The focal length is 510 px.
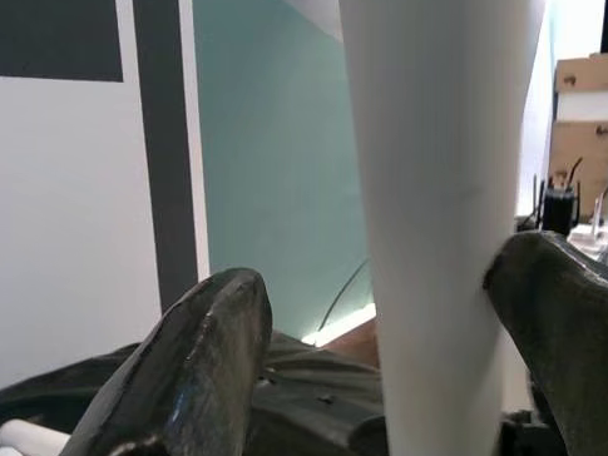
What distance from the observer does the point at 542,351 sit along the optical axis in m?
0.079

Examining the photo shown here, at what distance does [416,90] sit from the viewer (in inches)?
3.18

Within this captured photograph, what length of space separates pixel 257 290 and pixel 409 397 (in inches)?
1.57

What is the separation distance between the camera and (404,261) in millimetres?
93

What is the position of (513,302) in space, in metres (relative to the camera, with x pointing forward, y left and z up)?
(0.087, -0.037, -0.013)

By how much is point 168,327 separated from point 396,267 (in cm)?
4.3

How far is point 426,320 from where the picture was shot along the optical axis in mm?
96

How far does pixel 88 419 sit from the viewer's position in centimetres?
6.3

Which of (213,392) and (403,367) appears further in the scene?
(403,367)

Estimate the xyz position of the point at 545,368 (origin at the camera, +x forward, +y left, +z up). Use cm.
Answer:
(7.8, -3.8, -2.2)

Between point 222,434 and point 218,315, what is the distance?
0.054 feet

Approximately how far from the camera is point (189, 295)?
0.083m

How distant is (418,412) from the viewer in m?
0.104

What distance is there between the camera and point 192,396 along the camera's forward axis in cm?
6.3

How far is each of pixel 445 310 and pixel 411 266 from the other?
0.43 inches

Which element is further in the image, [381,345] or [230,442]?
[381,345]

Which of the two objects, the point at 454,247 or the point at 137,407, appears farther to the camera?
the point at 454,247

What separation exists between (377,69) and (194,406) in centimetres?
5.8

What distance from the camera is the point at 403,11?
0.251 ft

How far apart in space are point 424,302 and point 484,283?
0.038 feet

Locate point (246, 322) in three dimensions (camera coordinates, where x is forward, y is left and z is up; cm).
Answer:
(8.5, 0.9, -1.6)
